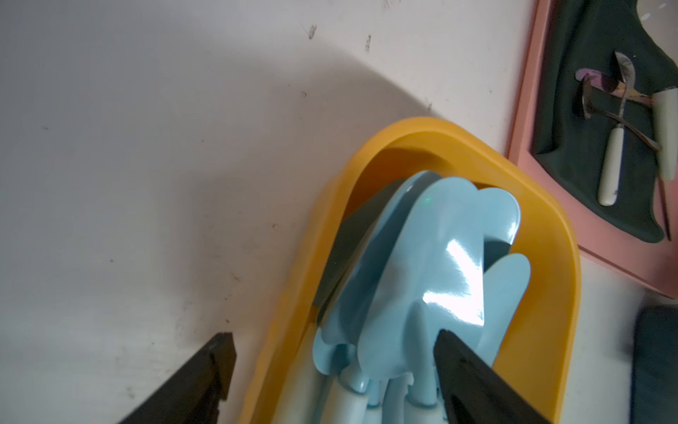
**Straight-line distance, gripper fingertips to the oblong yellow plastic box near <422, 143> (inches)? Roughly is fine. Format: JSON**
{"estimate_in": 3}

